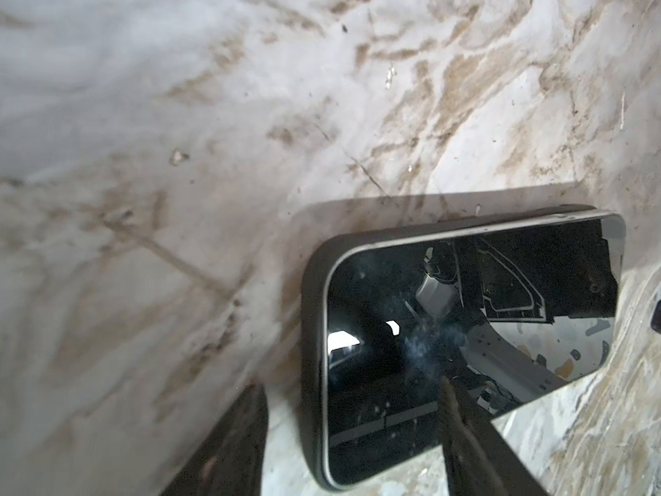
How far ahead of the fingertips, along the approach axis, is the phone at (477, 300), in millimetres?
30 mm.
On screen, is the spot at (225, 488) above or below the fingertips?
Below.
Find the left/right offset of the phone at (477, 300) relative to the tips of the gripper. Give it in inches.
2 in to the right.
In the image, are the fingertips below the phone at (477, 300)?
Yes.
